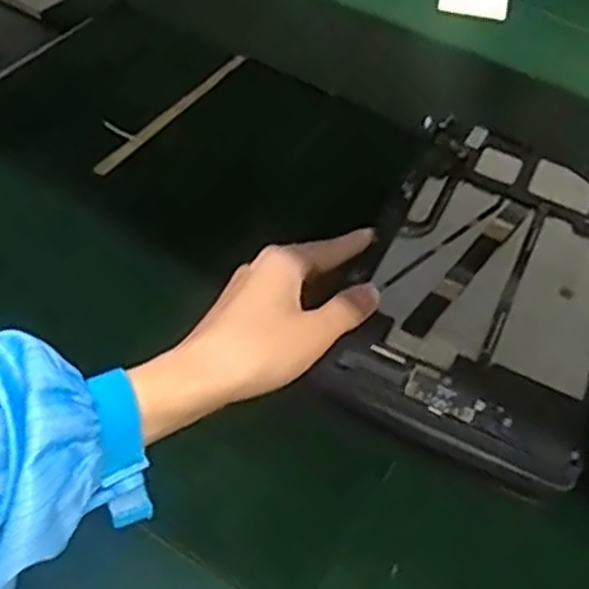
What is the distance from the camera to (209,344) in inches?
14.85

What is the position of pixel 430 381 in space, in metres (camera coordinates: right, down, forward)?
(0.072, 0.046, 0.421)

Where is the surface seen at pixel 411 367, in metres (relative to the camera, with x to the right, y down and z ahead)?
(0.063, 0.039, 0.426)

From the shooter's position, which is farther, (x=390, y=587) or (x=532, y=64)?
(x=532, y=64)

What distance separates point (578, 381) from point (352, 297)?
0.131m

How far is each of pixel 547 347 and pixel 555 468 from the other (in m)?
0.074

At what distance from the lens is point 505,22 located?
2.688ft

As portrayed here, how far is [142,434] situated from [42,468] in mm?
63

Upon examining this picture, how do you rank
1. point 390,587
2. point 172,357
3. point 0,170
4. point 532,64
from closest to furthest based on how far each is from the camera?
point 172,357 < point 390,587 < point 0,170 < point 532,64

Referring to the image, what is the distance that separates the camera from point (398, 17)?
2.721 ft

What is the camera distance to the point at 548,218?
1.677ft

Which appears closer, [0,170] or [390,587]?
[390,587]

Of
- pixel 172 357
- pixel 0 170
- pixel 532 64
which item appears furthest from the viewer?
pixel 532 64

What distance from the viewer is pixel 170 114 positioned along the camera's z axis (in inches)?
25.47

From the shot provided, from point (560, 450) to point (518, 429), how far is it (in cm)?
2.2

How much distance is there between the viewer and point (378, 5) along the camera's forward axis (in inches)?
32.63

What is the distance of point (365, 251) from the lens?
47.5 centimetres

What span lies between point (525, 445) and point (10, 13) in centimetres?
66.4

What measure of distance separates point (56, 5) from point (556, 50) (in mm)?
507

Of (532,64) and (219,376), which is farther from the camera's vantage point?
(532,64)

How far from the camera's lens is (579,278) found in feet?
1.586

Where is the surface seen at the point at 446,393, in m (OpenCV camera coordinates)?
(0.080, 0.052, 0.418)

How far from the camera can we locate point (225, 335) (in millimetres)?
381
